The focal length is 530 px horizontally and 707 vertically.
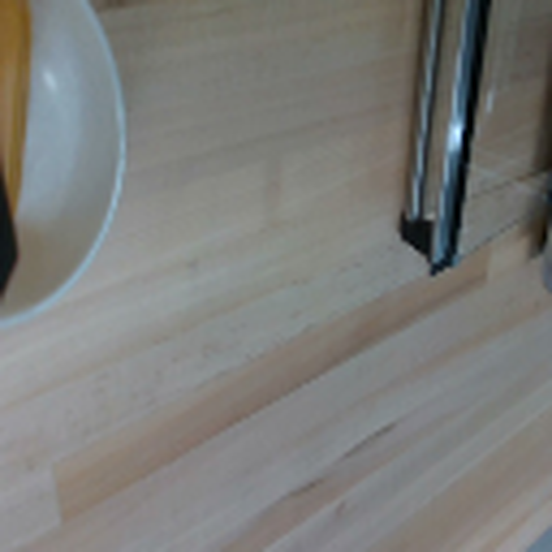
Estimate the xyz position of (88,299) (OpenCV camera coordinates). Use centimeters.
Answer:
(-10.9, 1.1, 31.1)

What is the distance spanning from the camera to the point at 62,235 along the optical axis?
0.888 feet

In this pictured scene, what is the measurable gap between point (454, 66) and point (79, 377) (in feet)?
0.950

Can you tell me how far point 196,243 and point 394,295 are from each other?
0.191m

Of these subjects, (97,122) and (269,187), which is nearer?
(97,122)

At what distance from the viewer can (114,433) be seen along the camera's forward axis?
34.5cm

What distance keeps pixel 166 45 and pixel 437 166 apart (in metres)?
0.215

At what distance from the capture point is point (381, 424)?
492 mm

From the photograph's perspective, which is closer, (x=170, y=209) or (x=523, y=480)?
(x=170, y=209)

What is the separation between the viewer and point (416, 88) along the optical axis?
1.300 feet

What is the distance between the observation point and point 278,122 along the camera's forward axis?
34.3 cm

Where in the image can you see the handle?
[459, 131]

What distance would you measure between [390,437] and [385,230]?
166 millimetres

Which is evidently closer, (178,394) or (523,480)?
(178,394)

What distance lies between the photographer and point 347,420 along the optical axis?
465 millimetres

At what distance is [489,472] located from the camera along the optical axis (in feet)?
2.065

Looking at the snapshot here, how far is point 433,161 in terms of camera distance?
40.3 cm

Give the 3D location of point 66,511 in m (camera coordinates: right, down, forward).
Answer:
(-0.134, 0.113, 0.343)
